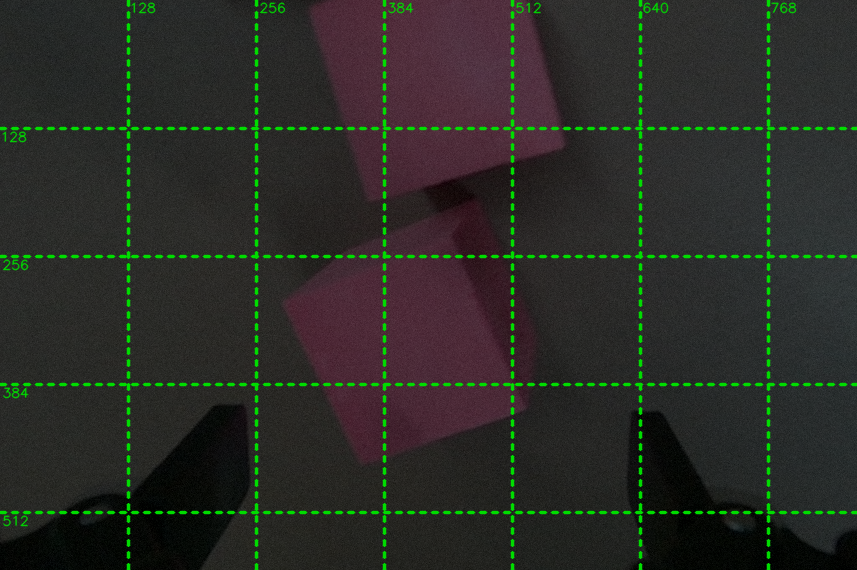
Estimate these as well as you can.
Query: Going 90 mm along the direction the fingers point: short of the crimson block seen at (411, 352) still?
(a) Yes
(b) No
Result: b
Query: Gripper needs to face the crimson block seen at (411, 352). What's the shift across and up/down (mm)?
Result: 11 mm left, 11 mm up
